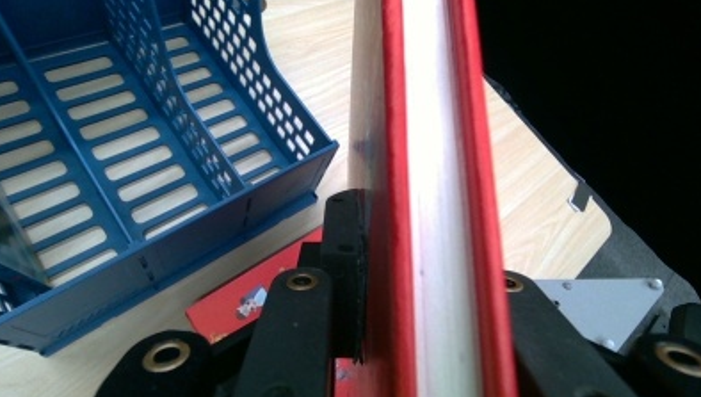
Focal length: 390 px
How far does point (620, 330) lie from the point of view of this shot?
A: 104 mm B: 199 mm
B: 199 mm
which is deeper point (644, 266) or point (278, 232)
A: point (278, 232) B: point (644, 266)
B: point (644, 266)
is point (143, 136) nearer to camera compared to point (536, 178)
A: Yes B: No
A: Yes
